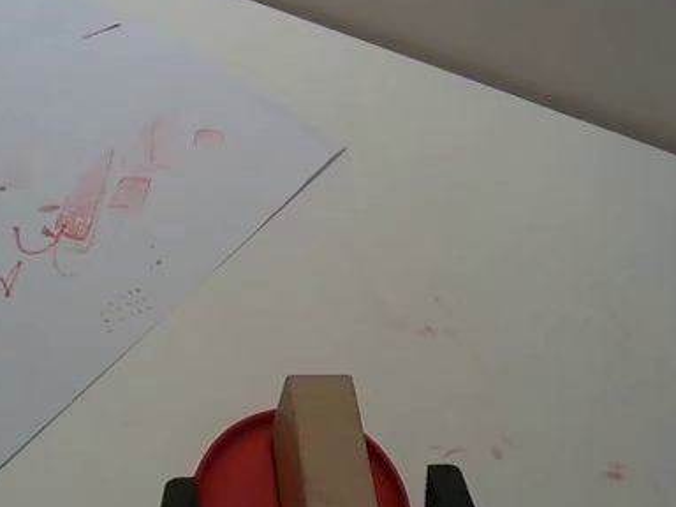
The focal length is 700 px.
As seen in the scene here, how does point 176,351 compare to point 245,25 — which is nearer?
point 176,351

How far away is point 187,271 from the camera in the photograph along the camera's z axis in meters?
0.267

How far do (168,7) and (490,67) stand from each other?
0.582 feet

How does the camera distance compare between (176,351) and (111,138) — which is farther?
(111,138)

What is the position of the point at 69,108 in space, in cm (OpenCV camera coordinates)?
(-11.9, -6.4, 30.7)

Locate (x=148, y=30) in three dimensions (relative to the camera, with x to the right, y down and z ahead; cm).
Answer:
(-9.5, -11.1, 35.3)

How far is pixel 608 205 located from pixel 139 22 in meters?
0.251

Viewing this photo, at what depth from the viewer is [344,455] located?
0.182m

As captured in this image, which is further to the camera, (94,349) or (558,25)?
(558,25)

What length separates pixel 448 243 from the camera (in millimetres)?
309

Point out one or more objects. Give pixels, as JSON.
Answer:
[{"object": "stamp", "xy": [319, 467]}]

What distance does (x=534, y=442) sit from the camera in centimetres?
25.2

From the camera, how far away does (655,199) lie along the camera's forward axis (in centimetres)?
36.3

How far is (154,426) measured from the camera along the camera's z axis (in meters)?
0.221

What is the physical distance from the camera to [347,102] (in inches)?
13.94

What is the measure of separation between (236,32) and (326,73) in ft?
0.170

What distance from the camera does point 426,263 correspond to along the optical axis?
0.981 feet

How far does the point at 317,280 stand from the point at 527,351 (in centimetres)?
8.8
